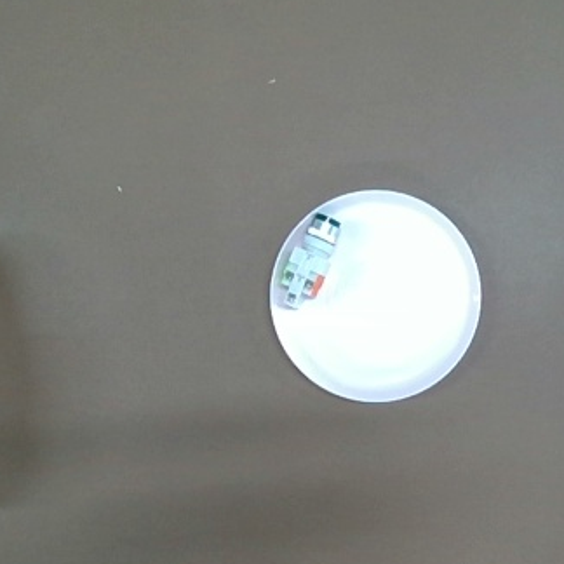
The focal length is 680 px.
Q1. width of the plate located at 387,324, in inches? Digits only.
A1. 7

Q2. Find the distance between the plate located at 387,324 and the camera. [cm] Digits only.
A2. 60

